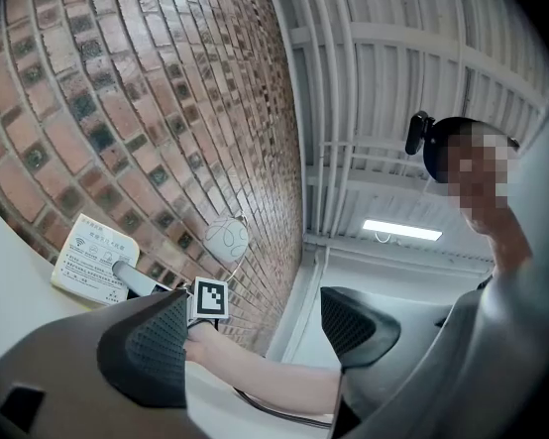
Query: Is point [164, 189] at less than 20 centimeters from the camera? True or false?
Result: false
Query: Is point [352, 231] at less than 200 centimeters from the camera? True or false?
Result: false
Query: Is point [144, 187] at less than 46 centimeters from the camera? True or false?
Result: true
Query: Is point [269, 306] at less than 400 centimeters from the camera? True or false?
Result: true
